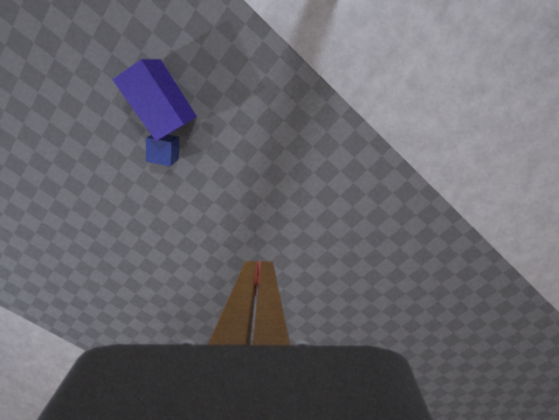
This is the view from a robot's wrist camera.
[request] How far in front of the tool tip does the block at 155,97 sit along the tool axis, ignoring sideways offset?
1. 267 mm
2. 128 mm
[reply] 1. 267 mm
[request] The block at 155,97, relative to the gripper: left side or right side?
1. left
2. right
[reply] 1. left
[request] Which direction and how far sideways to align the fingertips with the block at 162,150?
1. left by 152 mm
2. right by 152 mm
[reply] 1. left by 152 mm
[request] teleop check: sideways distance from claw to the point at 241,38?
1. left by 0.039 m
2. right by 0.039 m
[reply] 1. left by 0.039 m
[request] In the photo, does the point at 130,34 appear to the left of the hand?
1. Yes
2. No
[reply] 1. Yes
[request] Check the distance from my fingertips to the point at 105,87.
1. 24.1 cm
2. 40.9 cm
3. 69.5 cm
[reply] 2. 40.9 cm
